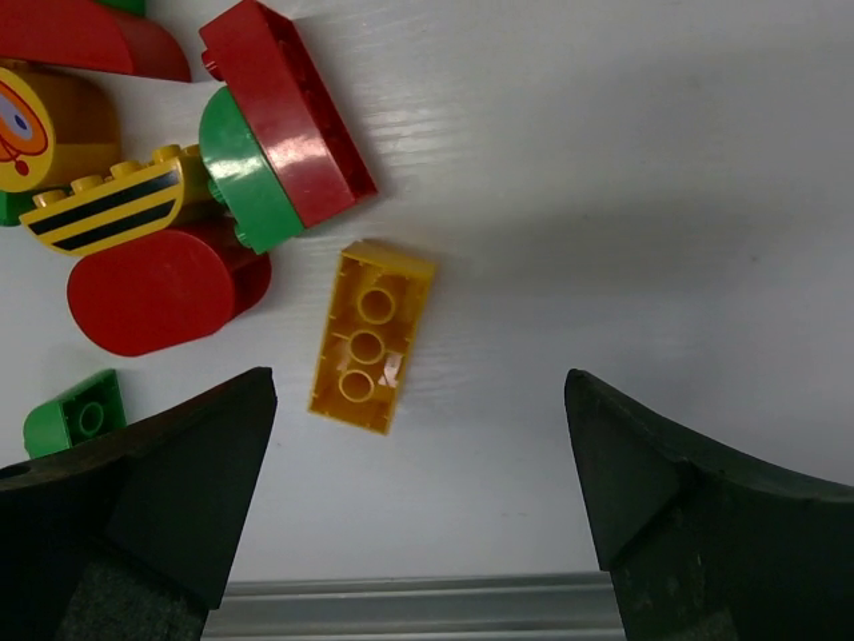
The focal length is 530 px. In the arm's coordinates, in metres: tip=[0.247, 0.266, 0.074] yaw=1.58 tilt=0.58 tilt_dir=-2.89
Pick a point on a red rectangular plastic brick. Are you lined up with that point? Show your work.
Red rectangular plastic brick: at (256, 52)
Going straight down, the gripper lands at: (446, 324)
Offset right in the picture: about -0.051 m
Offset up in the picture: about 0.090 m
Picture right, in the arm's axes = (cos(yaw), sin(yaw)) = (cos(1.58), sin(1.58)) = (-0.009, 1.000)
Picture up, in the arm's axes = (-sin(yaw), cos(yaw)) = (-1.000, -0.009)
Move = offset right * picture right + offset up * picture up = -0.051 * (-0.009, 1.000) + 0.090 * (-1.000, -0.009) = (-0.090, -0.052) m
Goal = tip + move = (0.247, 0.266) + (-0.090, -0.052) = (0.157, 0.214) m
Distance to move = sqrt((-0.090)^2 + (-0.052)^2) = 0.104 m
Lined up (within 0.02 m)? 0.104 >= 0.02, so no
